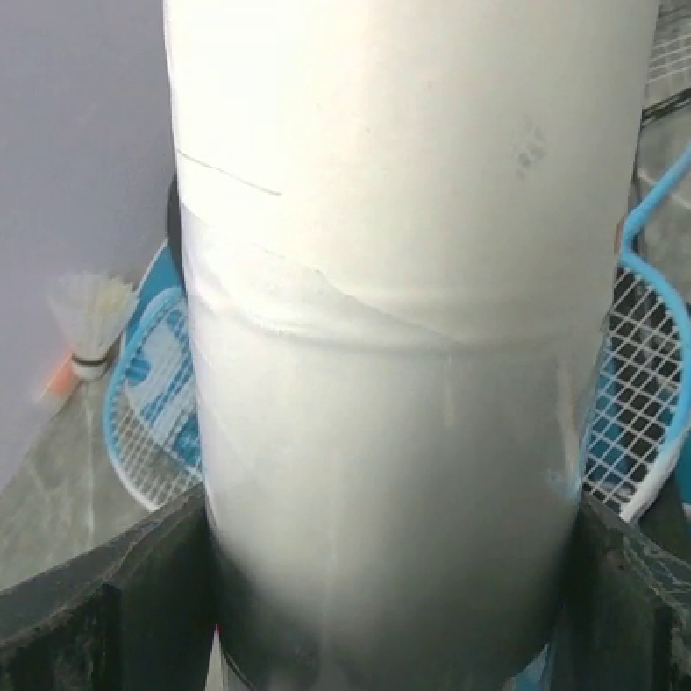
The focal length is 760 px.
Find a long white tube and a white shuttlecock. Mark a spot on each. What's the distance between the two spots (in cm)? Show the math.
Long white tube: pixel (407, 118), depth ≈ 8.3 cm
White shuttlecock: pixel (93, 300), depth ≈ 59.2 cm
Difference in the image plane ≈ 26.7 cm
Depth difference = 59.2 − 8.3 = 50.9 cm
Total distance = √(difference in the image plane² + depth difference²) = √(26.7² + 50.9²) = 57.5 cm
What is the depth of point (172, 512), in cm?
12.2
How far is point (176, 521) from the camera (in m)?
0.118
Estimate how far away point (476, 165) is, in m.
0.085
